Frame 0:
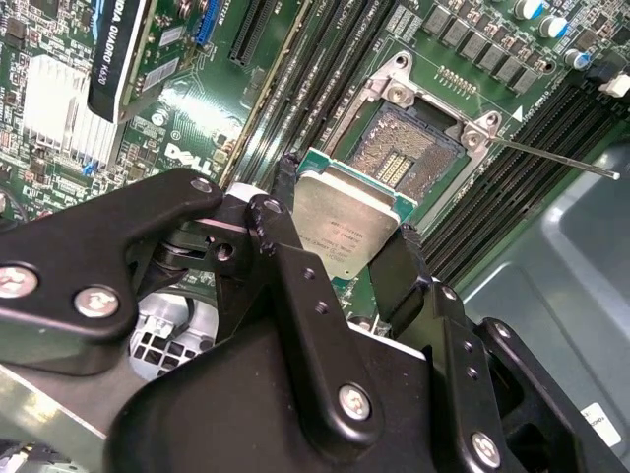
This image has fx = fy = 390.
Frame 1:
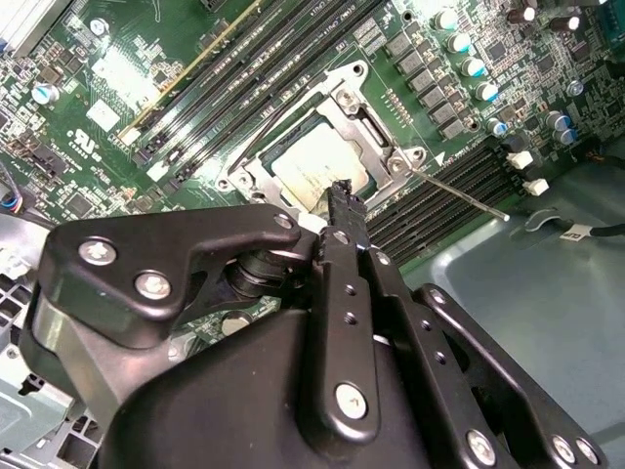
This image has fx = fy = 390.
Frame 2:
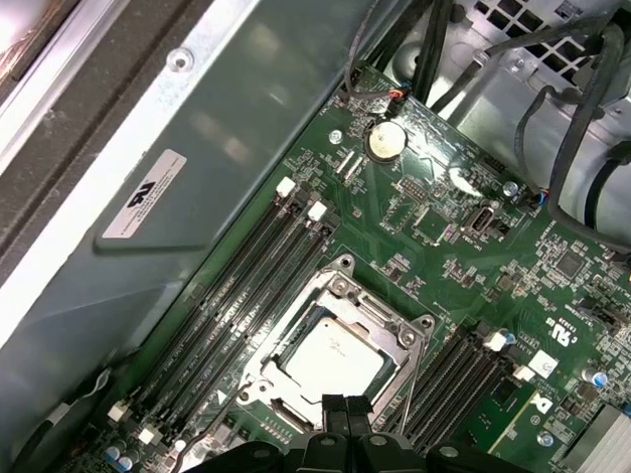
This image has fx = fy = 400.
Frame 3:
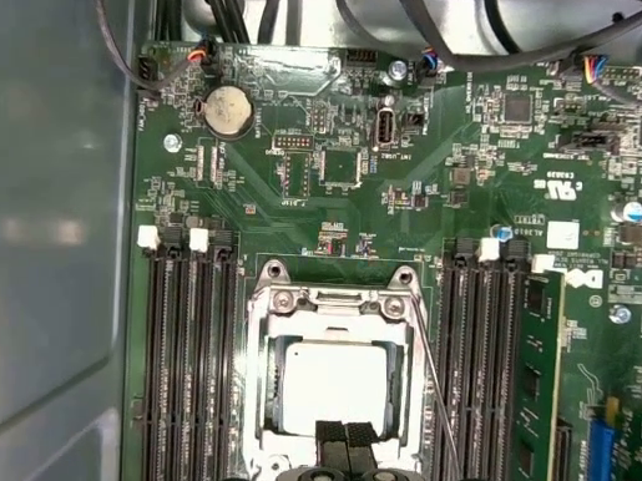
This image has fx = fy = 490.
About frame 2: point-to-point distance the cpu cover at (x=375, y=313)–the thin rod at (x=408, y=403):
0.047 meters
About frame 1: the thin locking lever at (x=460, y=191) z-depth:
0.221 meters
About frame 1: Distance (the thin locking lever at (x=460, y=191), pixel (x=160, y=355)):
0.193 meters
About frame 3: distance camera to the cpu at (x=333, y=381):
0.205 meters
